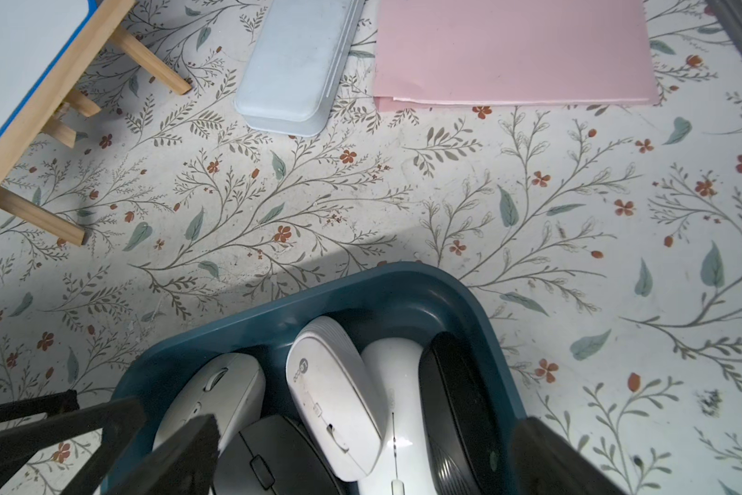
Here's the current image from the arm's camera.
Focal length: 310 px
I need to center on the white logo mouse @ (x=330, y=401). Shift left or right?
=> left
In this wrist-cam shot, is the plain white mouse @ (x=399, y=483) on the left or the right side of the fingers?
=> right
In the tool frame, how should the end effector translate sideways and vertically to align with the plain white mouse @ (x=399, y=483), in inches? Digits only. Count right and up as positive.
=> 0.7, -4.2
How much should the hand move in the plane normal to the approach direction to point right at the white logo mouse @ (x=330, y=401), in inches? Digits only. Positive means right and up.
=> -0.9, -2.5
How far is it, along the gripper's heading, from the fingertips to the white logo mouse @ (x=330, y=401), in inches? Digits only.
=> 2.5
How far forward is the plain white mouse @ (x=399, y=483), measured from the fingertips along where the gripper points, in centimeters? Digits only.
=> 4.6
